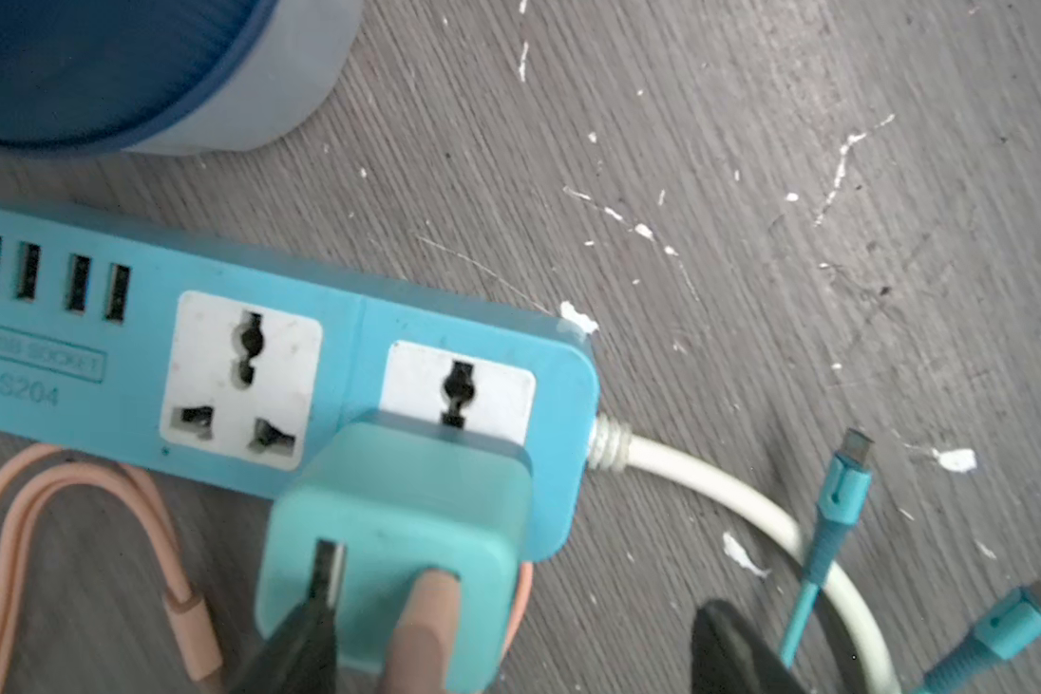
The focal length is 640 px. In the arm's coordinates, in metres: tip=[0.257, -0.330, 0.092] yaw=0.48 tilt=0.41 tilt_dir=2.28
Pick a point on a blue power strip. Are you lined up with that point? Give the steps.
Blue power strip: at (120, 339)
Going straight down, the gripper lands at: (502, 640)
Gap right in the picture ≈ -0.089 m
Gap up in the picture ≈ 0.034 m
Picture right, in the arm's axes = (cos(yaw), sin(yaw)) = (cos(0.48), sin(0.48)) = (0.887, 0.462)
Picture up, in the arm's axes = (-sin(yaw), cos(yaw)) = (-0.462, 0.887)
Move = gap right × picture right + gap up × picture up = -0.089 × (0.887, 0.462) + 0.034 × (-0.462, 0.887) = (-0.095, -0.011) m
Goal = tip + move = (0.257, -0.330) + (-0.095, -0.011) = (0.162, -0.341) m
Distance to move = √((-0.095)² + (-0.011)²) = 0.096 m
Lined up (within 0.02 m)? 0.096 ≥ 0.02, so no
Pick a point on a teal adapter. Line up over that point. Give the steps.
Teal adapter: at (418, 494)
Going straight down, the gripper lands at: (502, 640)
Gap right in the picture ≈ -0.014 m
Gap up in the picture ≈ 0.019 m
Picture right, in the arm's axes = (cos(yaw), sin(yaw)) = (cos(0.48), sin(0.48)) = (0.887, 0.462)
Picture up, in the arm's axes = (-sin(yaw), cos(yaw)) = (-0.462, 0.887)
Move = gap right × picture right + gap up × picture up = -0.014 × (0.887, 0.462) + 0.019 × (-0.462, 0.887) = (-0.021, 0.010) m
Goal = tip + move = (0.257, -0.330) + (-0.021, 0.010) = (0.236, -0.320) m
Distance to move = √((-0.021)² + 0.010²) = 0.023 m
Already lined up (within 0.02 m)? 0.023 ≥ 0.02, so no
